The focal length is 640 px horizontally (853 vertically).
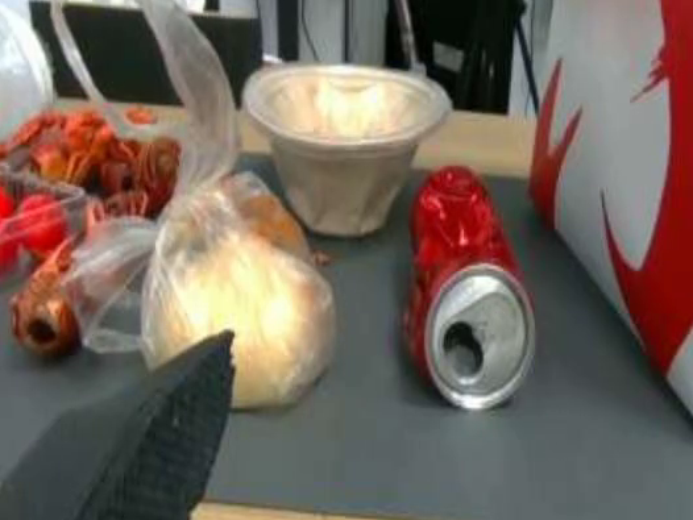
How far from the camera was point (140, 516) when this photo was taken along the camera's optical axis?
9.2cm

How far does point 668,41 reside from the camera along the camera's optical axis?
292 mm

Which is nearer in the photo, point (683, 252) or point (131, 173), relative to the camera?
point (683, 252)

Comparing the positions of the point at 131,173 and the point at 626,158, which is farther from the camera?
the point at 131,173

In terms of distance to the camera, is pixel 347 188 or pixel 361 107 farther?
pixel 361 107

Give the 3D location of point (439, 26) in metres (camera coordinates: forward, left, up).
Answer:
(2.764, -0.407, 0.742)

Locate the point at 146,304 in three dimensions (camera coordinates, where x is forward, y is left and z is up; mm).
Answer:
(303, 87, -16)

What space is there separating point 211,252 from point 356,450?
93mm

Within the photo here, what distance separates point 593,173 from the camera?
37.2cm

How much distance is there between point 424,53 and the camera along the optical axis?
9.226 ft

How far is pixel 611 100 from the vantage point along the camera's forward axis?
349mm

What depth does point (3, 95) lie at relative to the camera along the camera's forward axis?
59.4cm

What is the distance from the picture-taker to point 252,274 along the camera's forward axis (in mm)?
300

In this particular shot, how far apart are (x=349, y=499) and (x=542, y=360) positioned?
13.6 cm

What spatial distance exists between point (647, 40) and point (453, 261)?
130 millimetres

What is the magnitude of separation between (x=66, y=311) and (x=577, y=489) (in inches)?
9.76

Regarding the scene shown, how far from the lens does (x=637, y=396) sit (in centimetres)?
30.3

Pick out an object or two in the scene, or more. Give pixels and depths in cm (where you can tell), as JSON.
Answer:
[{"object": "beige paper bowl", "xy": [345, 148]}, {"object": "crushed red can", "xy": [468, 291], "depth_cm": 29.2}]
